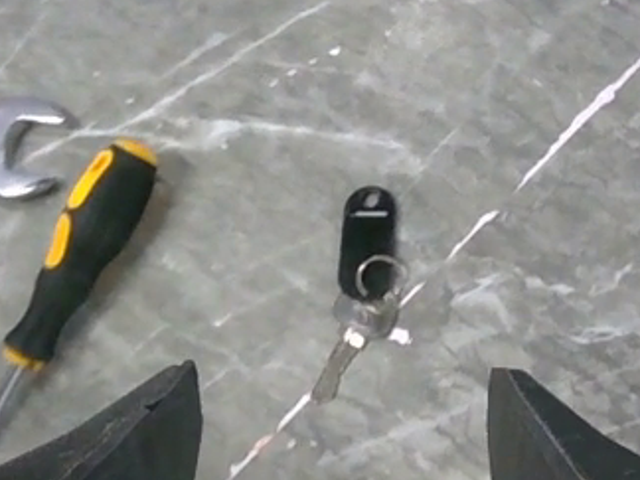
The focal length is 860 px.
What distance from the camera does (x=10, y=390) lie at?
0.37 metres

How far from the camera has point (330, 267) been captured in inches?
13.89

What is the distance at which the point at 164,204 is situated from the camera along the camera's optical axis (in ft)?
1.24

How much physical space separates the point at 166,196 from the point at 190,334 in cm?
6.3

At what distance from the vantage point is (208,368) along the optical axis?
0.35 meters

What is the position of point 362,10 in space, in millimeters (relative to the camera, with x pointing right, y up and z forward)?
(19, 100, 379)

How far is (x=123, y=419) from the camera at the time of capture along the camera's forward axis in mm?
118

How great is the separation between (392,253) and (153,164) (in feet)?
0.35

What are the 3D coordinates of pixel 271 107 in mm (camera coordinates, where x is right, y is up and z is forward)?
(-20, 57, 378)

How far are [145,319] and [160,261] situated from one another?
0.083 ft

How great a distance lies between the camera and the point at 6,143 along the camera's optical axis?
0.40 meters

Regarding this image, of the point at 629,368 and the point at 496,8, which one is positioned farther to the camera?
the point at 496,8

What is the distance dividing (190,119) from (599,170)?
177mm

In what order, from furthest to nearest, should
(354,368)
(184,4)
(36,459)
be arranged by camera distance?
(184,4) > (354,368) > (36,459)

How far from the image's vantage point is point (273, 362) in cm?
34.9

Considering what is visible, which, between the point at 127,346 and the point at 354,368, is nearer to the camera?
the point at 354,368

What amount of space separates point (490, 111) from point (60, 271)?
7.40 inches

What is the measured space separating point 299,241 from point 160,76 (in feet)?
0.34

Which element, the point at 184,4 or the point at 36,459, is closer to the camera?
the point at 36,459

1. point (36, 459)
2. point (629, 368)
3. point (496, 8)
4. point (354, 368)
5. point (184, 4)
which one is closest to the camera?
point (36, 459)

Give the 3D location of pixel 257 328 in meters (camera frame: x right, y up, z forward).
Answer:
(-0.025, -0.037, 0.354)

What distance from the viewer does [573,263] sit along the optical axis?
32.9 centimetres

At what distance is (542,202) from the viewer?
1.109 ft
